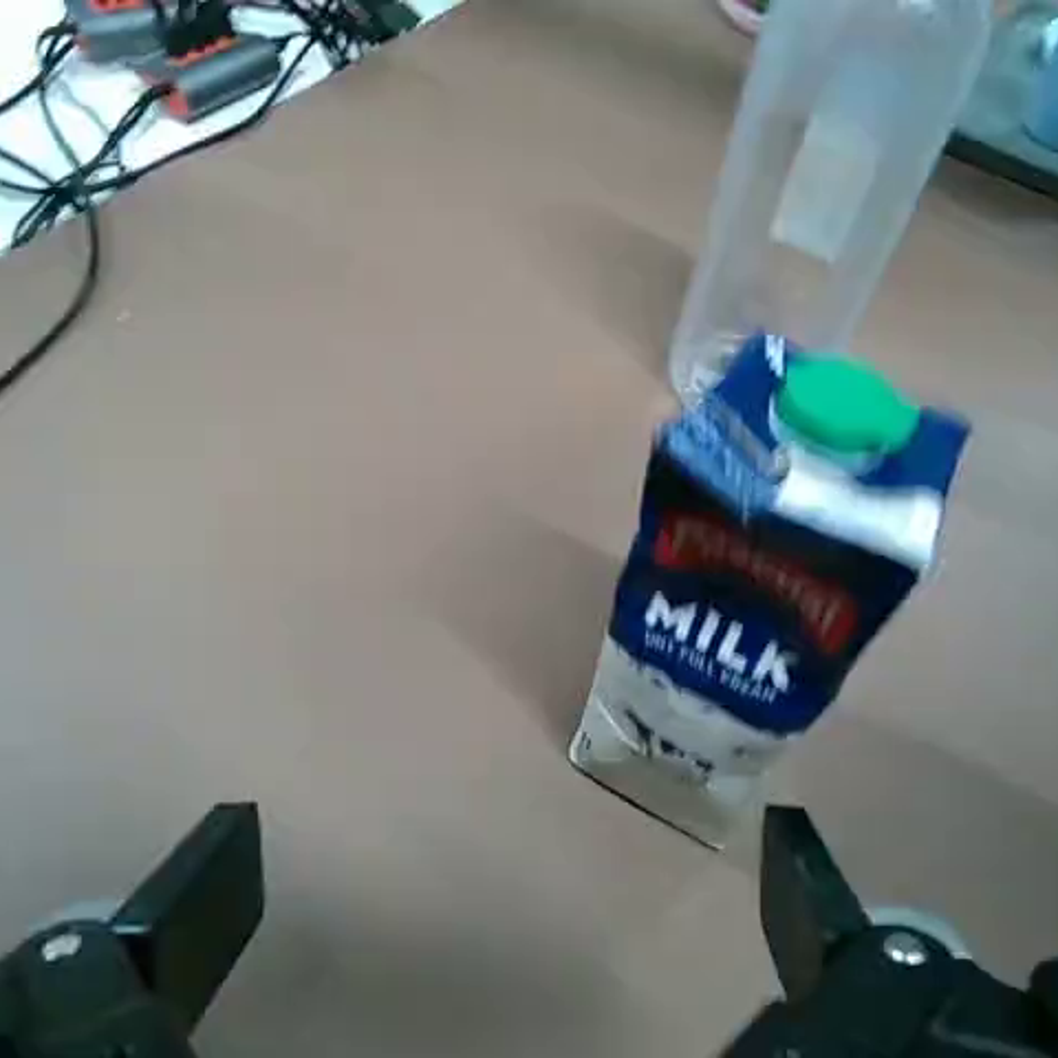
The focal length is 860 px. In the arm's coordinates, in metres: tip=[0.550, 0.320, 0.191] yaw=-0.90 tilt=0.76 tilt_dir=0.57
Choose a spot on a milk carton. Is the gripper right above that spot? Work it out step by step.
Milk carton: at (735, 607)
Going straight down, the gripper lands at: (495, 984)
Gap right in the image: about 0.057 m
Gap up in the image: about 0.070 m
Image right, in the arm's axes = (cos(yaw), sin(yaw)) = (cos(-0.90), sin(-0.90)) = (0.622, -0.783)
Image up, in the arm's axes = (-sin(yaw), cos(yaw)) = (0.783, 0.622)
Move = gap right * image right + gap up * image up = 0.057 * (0.622, -0.783) + 0.070 * (0.783, 0.622) = (0.090, -0.001) m
Goal = tip + move = (0.550, 0.320) + (0.090, -0.001) = (0.640, 0.319) m
Distance to move = sqrt(0.090^2 + (-0.001)^2) = 0.090 m
Lined up (within 0.02 m)? 0.090 >= 0.02, so no
